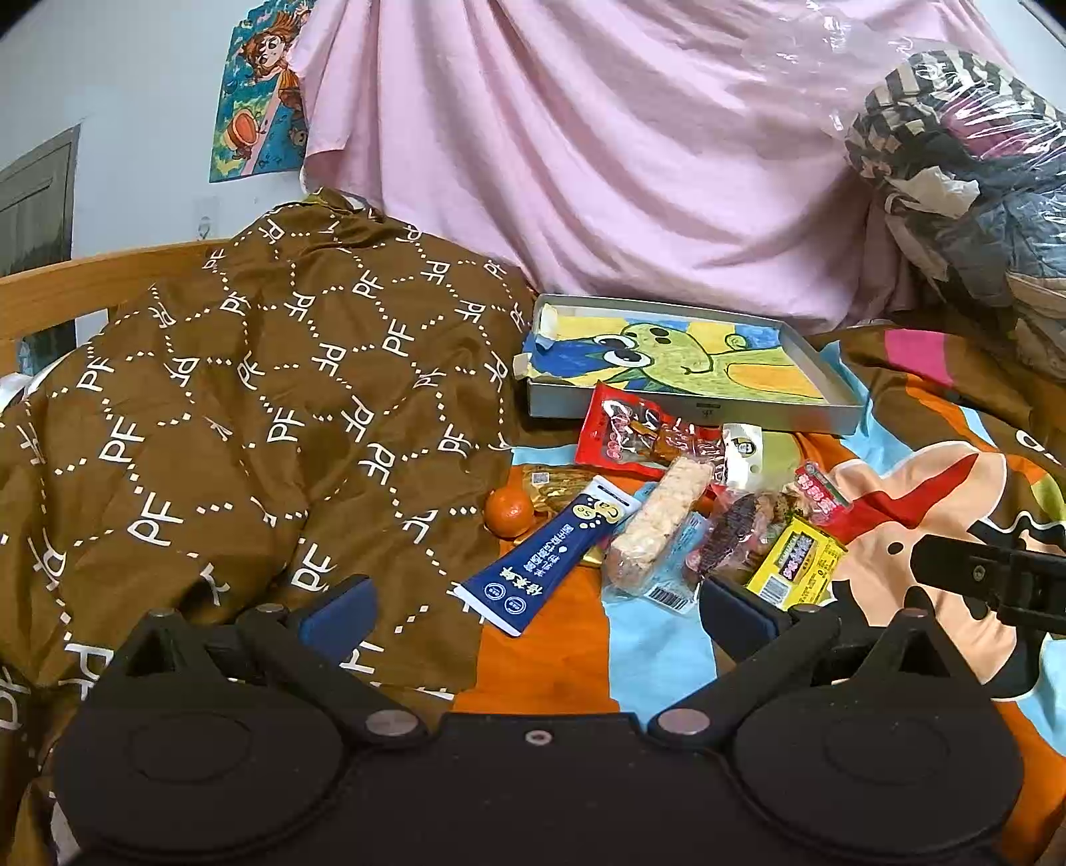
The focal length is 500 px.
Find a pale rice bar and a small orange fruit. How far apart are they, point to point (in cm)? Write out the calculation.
Pale rice bar: pixel (657, 523), depth ≈ 31.7 cm
Small orange fruit: pixel (508, 513), depth ≈ 34.5 cm
Offset in the image plane ≈ 9.8 cm
Depth offset = 34.5 - 31.7 = 2.8 cm
Straight-line distance = sqrt(offset in the image plane^2 + depth offset^2) = sqrt(9.8^2 + 2.8^2) = 10.2 cm
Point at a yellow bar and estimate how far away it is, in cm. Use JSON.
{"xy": [797, 563], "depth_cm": 30.6}
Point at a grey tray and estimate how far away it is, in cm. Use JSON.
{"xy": [693, 412], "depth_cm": 44.1}
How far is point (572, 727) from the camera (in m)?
0.06
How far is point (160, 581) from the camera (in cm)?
17.1
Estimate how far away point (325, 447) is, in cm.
33.9
